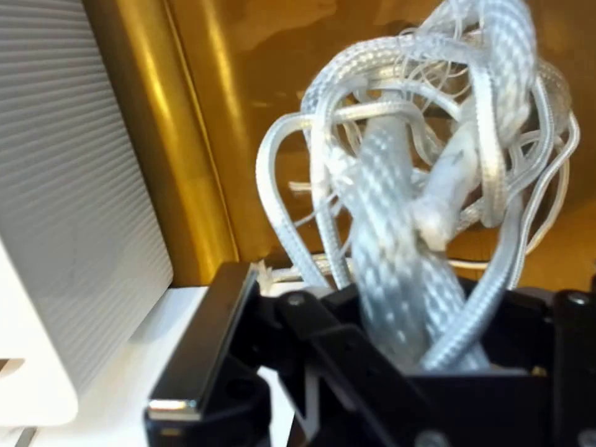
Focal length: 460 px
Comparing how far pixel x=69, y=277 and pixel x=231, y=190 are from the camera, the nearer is pixel x=69, y=277.
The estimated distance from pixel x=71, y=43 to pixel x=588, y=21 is 14.3 inches.
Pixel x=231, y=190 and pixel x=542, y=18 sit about 10.8 inches from each other.
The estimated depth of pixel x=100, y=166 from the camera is 13.4 inches.
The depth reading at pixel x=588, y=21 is 12.3 inches.
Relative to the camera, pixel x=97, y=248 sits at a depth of 12.9 inches.
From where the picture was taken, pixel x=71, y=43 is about 12.8 inches away.
